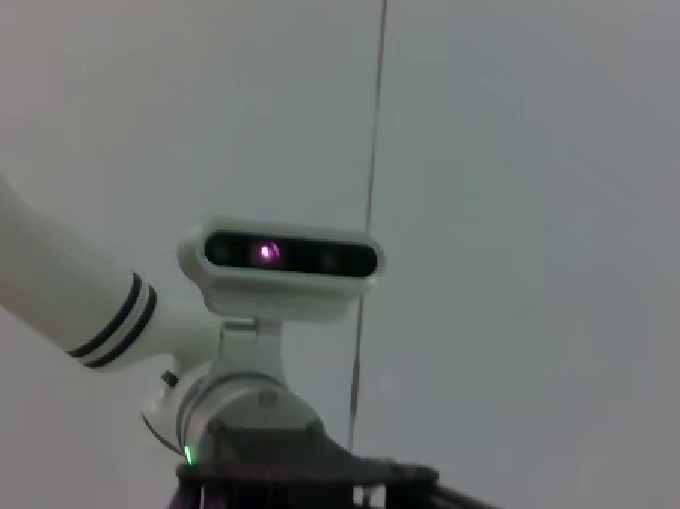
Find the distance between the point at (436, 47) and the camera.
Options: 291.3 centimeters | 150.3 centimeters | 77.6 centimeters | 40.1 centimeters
77.6 centimeters
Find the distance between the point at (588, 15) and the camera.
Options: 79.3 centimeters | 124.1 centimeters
79.3 centimeters
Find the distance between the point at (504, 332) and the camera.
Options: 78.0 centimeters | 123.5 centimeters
78.0 centimeters
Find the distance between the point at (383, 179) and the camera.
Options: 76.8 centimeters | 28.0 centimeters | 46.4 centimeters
76.8 centimeters
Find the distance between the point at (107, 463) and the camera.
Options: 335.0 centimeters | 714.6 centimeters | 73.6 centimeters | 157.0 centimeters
73.6 centimeters
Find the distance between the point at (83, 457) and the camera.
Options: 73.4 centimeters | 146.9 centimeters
73.4 centimeters
